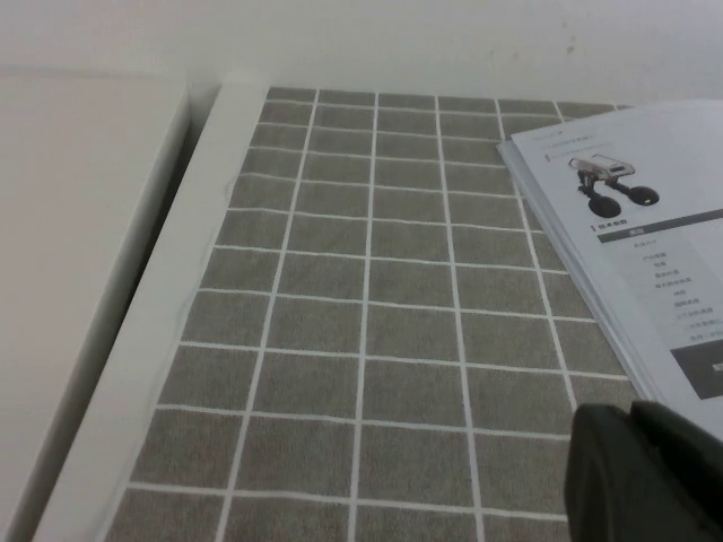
Q: I'm wondering how far pixel (341, 173) is from the white table edge strip at (146, 340). Report lengths in mm. Digits only.
A: 190
Q: Which lies at a shorter distance from the camera: pixel (530, 131) or the white table edge strip at (146, 340)?
A: white table edge strip at (146, 340)
Q: Find the real distance, not the image one, between pixel (530, 131) and pixel (557, 314). Report lengths in mm. Digits only.
A: 196
Q: how much behind pixel (268, 524) is pixel (341, 173)
Report lengths in mm. Digits only.
A: 204
Q: Pixel (403, 512): less than 500 mm from camera?
A: yes
Q: Where along the depth axis is pixel (532, 88), counting from the camera (mm)? Digits only.
A: 565
Q: Kindly provide the distance between pixel (96, 376) and pixel (268, 524). Report lengths in mm. Digits only.
A: 127
Q: Pixel (532, 88) to pixel (403, 512), how far (mm)? Digits only.
A: 407
